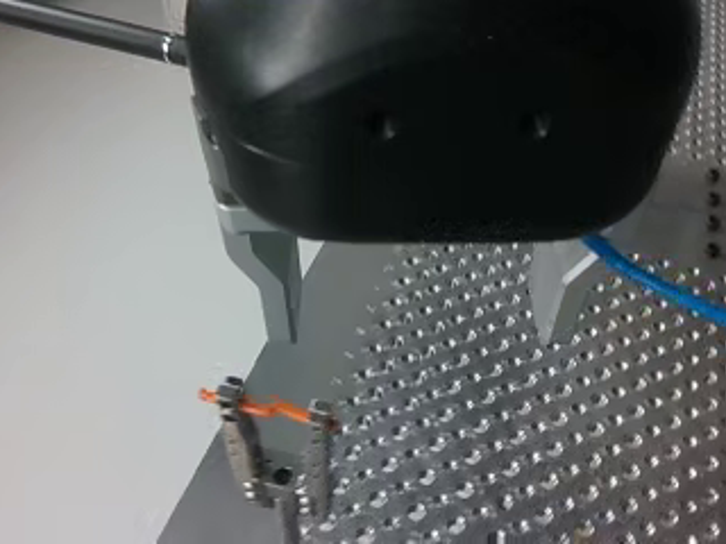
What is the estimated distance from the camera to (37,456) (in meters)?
1.042

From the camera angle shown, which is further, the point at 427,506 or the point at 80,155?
the point at 80,155

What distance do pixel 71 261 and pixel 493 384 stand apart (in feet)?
3.747

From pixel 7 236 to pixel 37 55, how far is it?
730 mm

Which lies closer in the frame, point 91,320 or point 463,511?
point 463,511

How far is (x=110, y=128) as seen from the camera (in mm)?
1672

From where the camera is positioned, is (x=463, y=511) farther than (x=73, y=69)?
No

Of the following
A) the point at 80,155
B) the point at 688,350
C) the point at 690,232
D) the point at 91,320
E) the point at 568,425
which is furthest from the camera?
the point at 80,155

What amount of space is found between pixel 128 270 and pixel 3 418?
1.161 feet

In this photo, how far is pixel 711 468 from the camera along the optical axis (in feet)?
1.188

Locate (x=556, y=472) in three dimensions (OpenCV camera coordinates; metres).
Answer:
(0.101, 0.105, 0.357)

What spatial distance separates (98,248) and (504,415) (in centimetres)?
116.3

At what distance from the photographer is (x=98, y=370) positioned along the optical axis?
1156 millimetres

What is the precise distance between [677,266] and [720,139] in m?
0.174

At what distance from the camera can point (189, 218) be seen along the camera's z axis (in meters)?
1.457

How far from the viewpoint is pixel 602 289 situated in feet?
1.483

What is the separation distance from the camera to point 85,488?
1.008 metres

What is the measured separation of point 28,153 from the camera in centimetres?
157.4

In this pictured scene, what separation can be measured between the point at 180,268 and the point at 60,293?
21.8 centimetres

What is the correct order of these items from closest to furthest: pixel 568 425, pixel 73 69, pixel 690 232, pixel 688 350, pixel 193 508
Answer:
pixel 193 508 → pixel 568 425 → pixel 688 350 → pixel 690 232 → pixel 73 69

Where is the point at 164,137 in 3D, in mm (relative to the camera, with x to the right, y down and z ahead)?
(-473, -321, 1661)

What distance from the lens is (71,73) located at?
5.964ft

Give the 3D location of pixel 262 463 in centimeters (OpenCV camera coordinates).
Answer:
(-3.2, 6.1, 21.9)
